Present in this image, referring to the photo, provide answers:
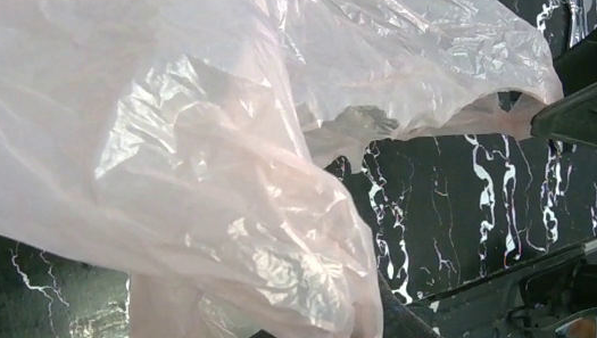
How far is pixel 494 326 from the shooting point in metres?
0.485

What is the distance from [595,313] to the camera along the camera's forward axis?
0.513m

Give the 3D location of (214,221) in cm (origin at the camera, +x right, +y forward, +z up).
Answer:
(-1.7, 10.6, -1.1)

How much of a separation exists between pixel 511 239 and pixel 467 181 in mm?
90

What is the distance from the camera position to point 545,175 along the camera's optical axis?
1.767ft

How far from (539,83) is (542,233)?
310 mm

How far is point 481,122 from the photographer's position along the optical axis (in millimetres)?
281

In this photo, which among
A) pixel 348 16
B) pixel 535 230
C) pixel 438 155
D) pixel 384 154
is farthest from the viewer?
pixel 535 230

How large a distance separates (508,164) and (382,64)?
340 millimetres

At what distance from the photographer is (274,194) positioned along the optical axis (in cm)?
11.0

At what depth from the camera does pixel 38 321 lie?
1.001 ft

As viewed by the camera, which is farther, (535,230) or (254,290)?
(535,230)

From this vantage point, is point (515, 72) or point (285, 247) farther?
point (515, 72)

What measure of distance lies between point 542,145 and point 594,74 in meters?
0.214

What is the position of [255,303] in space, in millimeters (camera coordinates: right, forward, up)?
(-8, 98, -27)

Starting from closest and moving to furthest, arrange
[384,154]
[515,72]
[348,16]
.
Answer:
[348,16], [515,72], [384,154]

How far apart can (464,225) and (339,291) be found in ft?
1.337

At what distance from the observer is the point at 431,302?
44.7 cm

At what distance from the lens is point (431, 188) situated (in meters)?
0.455

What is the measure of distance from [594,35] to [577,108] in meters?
0.097

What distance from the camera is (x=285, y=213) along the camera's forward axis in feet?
0.351

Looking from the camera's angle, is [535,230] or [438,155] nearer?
[438,155]

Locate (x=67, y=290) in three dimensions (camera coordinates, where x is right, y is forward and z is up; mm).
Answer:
(-140, 313, -75)
